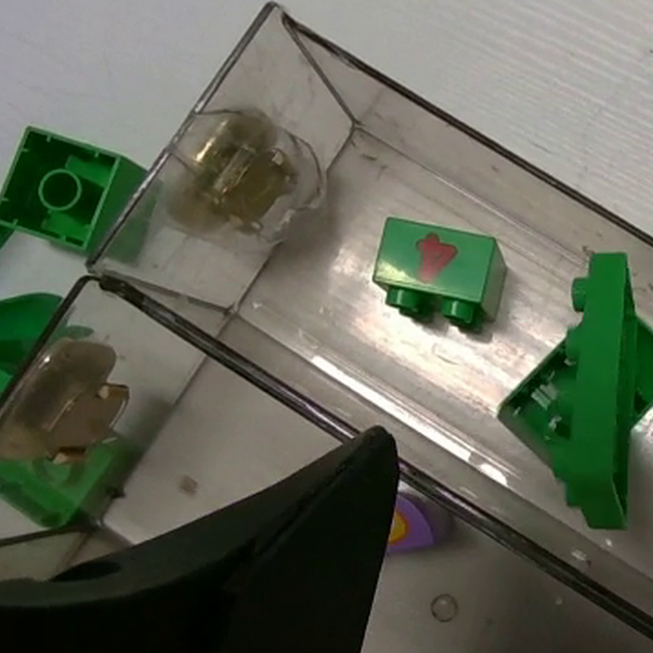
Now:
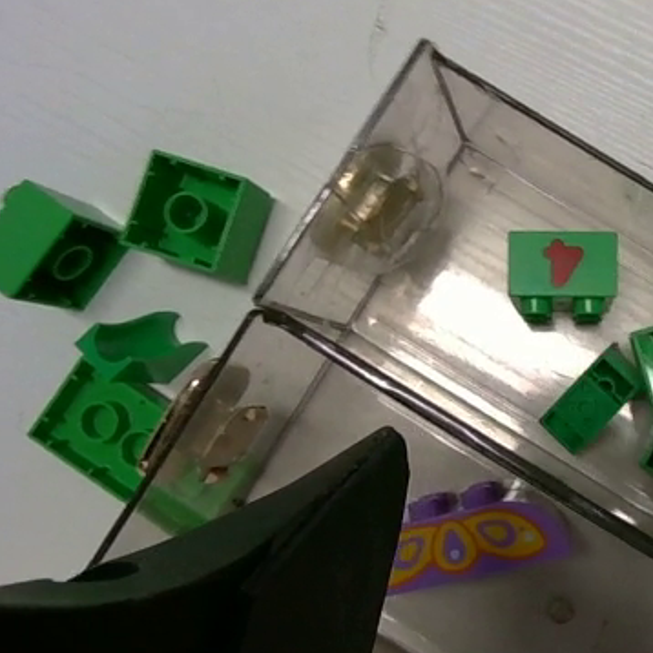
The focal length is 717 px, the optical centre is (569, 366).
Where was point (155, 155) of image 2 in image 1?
[30, 132]
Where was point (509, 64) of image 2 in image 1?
[404, 47]
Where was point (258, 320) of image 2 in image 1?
[91, 286]
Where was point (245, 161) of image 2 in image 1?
[133, 143]
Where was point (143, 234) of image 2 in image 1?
[14, 211]
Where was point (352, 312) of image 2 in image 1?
[239, 296]
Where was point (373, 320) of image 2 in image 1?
[257, 304]
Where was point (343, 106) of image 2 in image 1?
hidden
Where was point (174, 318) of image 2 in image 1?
[56, 300]
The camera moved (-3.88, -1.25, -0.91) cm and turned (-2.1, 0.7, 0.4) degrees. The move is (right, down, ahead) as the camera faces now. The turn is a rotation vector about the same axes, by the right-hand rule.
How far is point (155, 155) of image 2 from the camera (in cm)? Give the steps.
In image 1: (30, 132)
Lens distortion: too large to triangulate
Depth ≈ 21.9 cm
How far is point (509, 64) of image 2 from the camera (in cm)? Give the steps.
In image 1: (404, 47)
Lens distortion: small
With the camera's turn undone = (404, 47) rotated by (2.1, -0.7, -0.4) degrees = (389, 15)
Disparity in x = 389 − 509 = -120 px
Pixels from centre = 389 − 569 = -180 px
Depth = (focal length × move right − pixels from centre × move ahead) / disparity = (717 × (-3.88) − (-180) × (-0.91)) / (-120) = (-2781.96 − 163.8) / (-120) = -2945.76 / (-120) = 24.5 cm
